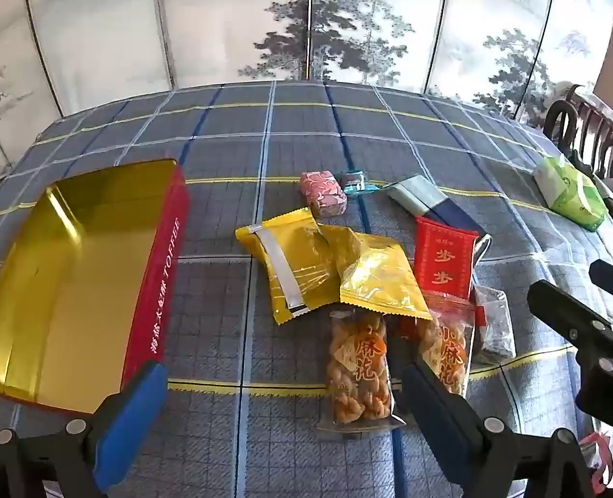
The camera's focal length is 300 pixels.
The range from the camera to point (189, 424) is 157 mm.
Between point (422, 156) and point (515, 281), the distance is 209 mm.
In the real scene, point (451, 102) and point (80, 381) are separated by 790 mm, point to point.
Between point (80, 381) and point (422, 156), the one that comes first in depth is point (80, 381).
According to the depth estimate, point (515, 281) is 250 mm from the camera.
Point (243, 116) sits 421 mm from the camera.
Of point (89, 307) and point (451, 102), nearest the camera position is point (89, 307).
